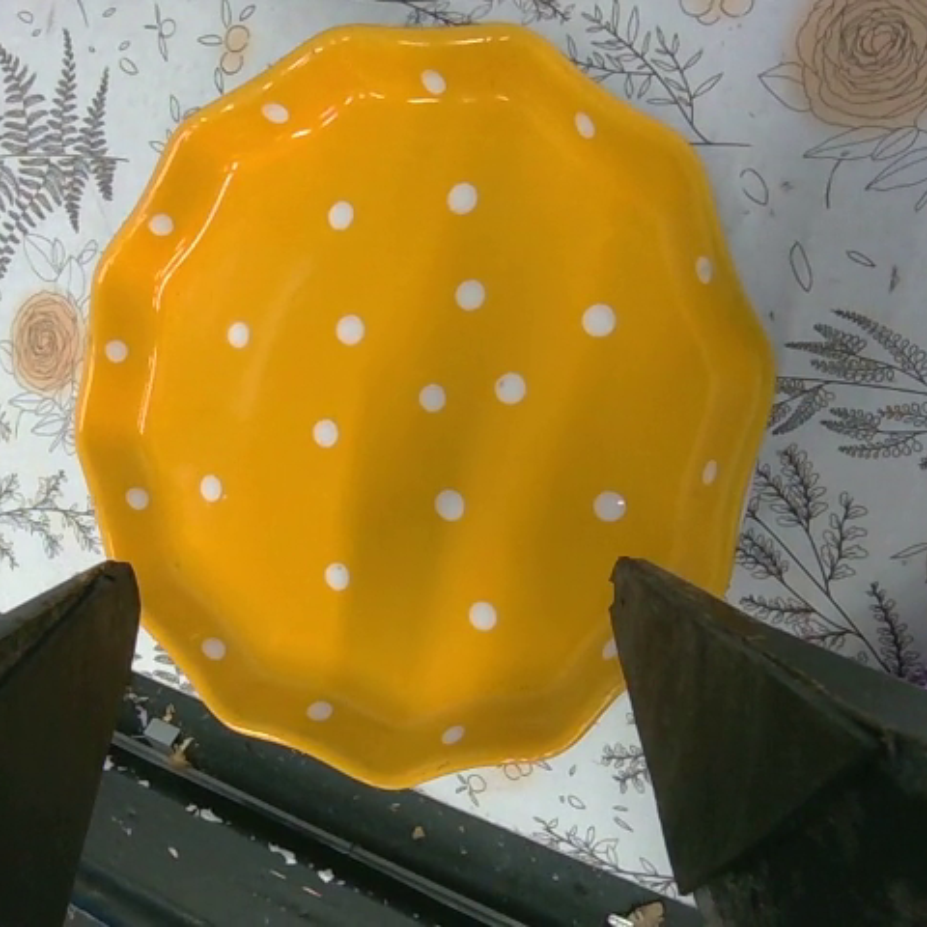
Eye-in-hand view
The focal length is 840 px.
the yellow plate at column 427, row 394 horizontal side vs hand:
right
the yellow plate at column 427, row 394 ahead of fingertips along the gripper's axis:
7.8 centimeters
